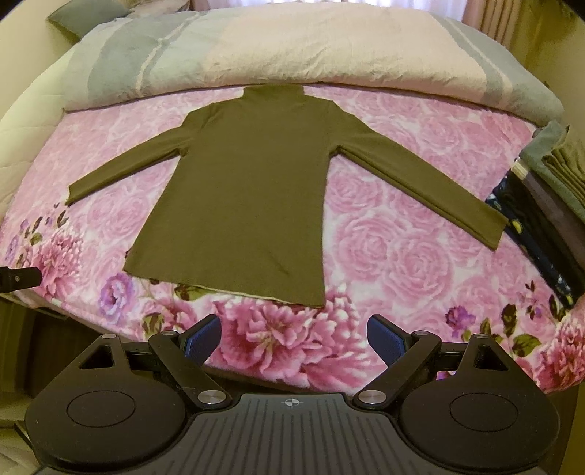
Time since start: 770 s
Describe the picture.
An olive long-sleeved top is spread out on a pink floral bedspread, with a long pale cushion-like roll behind it, a pile of folded fabric on the right and black gripper parts at the bottom.
From the camera, how far is the quilt located at (292, 48)? Measure in centimeters.
approx. 63.9 centimetres
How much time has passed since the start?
770 seconds
Report the depth value at pixel (128, 123). Measure in centimeters.
approx. 71.9 centimetres
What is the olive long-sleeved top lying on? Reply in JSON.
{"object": "olive long-sleeved top", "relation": "on", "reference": "pink floral bedspread"}
